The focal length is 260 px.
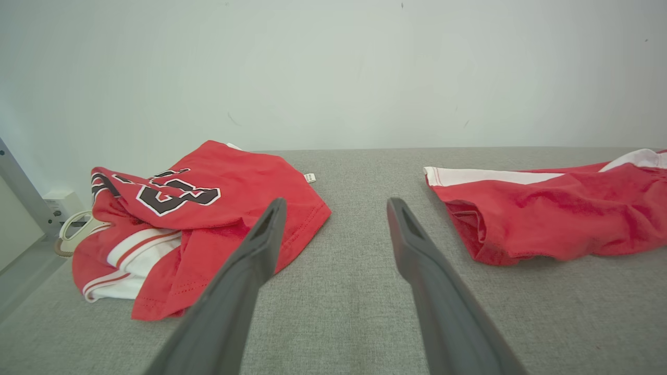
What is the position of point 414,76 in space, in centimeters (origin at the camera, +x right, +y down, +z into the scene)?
(18.1, -22.6, 55.6)

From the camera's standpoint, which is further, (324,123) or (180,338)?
(324,123)

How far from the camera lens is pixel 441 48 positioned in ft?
1.731

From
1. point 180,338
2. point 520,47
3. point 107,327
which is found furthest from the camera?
point 520,47

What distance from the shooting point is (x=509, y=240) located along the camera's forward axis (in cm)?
19.9

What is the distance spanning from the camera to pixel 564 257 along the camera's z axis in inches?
7.21

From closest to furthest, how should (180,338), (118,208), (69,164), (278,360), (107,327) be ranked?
(180,338) < (278,360) < (107,327) < (118,208) < (69,164)

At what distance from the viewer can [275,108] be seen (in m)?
0.595

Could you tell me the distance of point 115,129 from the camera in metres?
0.627

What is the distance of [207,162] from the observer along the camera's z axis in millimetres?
355

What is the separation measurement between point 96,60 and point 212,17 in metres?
0.298

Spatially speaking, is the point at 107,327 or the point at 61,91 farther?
the point at 61,91

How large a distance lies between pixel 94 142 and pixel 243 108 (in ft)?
1.380

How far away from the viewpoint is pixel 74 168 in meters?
0.680

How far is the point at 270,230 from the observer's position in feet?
0.285

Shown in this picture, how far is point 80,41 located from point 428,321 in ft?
2.705

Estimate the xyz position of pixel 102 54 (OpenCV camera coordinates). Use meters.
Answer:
(-0.511, -0.282, 0.547)

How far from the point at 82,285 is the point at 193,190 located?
0.126 metres

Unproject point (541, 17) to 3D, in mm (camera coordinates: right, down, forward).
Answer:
(429, -332, 494)

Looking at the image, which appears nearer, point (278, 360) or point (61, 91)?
point (278, 360)

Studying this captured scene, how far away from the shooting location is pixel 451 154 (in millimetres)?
411

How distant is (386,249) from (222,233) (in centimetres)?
14.8

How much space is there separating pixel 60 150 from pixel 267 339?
859 millimetres
